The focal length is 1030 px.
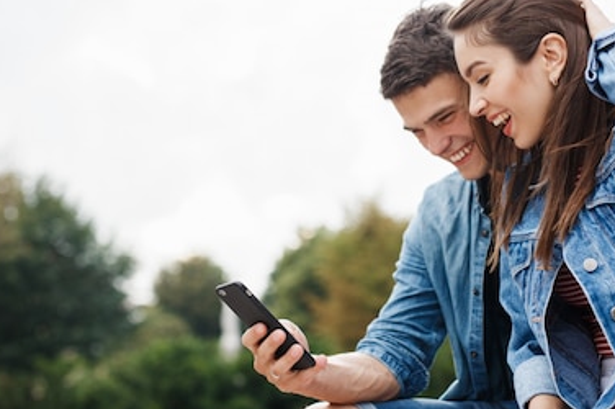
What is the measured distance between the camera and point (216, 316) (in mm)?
55657

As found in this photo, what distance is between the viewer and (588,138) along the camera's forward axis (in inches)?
88.6

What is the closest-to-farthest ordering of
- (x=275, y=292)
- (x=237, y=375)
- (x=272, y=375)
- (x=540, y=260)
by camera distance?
(x=540, y=260) → (x=272, y=375) → (x=237, y=375) → (x=275, y=292)

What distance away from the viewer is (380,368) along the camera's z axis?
2.86 m

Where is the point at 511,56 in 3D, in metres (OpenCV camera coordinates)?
(0.46, -0.33, 2.30)

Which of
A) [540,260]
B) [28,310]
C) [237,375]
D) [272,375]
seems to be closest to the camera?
[540,260]

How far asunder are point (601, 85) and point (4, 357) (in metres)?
37.5

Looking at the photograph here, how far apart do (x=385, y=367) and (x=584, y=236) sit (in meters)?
0.87

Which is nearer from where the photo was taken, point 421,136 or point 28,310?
point 421,136

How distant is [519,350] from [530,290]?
0.23m

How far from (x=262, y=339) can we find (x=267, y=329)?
0.03 meters

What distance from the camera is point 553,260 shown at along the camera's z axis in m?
2.32

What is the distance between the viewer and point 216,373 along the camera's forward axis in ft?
52.9

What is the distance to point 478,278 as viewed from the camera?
9.61 ft

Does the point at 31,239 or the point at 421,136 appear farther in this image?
the point at 31,239

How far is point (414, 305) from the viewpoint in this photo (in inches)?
123

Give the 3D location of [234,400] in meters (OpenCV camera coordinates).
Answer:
(-1.10, 2.97, 15.82)

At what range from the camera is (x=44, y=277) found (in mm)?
38230

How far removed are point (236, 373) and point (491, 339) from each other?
13.4 meters

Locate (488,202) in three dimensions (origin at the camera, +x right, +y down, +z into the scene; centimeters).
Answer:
(52, -1, 295)

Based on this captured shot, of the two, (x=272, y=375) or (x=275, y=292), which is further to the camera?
(x=275, y=292)

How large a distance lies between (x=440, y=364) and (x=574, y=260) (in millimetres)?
16545

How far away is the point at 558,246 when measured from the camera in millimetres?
2300
